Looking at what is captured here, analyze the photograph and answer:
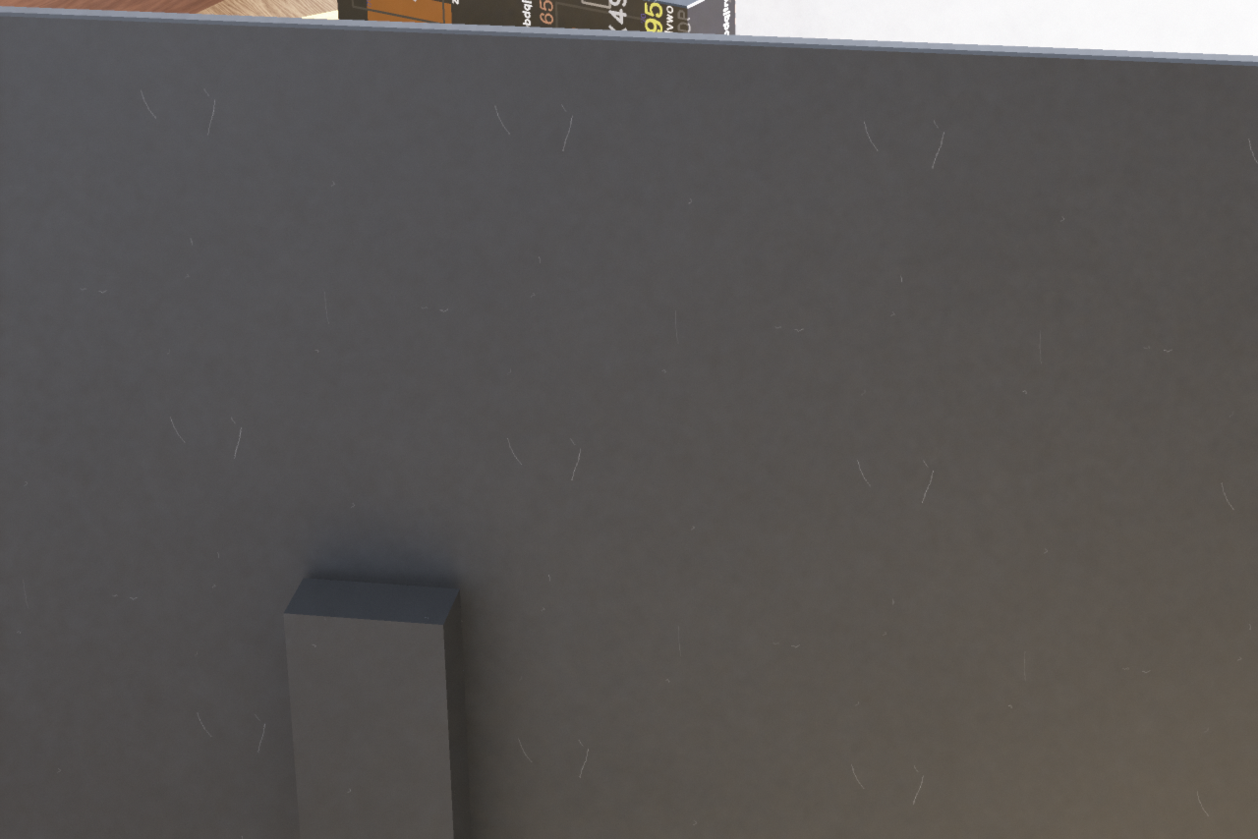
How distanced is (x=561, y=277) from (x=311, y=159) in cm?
8.9

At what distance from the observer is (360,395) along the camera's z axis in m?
0.985

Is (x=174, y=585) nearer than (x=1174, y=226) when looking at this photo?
No

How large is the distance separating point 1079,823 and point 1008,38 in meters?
4.107

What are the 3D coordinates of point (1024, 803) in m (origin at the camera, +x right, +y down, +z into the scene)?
(0.135, 0.131, 1.009)

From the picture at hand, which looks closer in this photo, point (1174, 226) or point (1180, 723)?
point (1174, 226)

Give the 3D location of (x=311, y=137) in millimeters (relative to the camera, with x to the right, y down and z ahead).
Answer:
(-102, -90, 948)

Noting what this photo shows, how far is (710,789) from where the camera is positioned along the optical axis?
1.028m

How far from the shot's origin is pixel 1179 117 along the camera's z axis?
896 millimetres

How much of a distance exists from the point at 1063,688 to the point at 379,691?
0.229 metres

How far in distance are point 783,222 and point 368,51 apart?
0.463ft

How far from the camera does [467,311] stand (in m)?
0.965

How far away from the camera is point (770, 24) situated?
5.223 meters

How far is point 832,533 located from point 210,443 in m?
0.212

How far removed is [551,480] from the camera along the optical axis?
987 millimetres

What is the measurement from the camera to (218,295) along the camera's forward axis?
978mm

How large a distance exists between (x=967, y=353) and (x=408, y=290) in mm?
182

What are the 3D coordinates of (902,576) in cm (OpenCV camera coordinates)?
(9.0, 5.2, 98.0)

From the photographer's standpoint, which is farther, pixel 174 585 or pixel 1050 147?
pixel 174 585

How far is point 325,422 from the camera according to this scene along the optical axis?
3.255 feet

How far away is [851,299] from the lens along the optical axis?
3.084ft
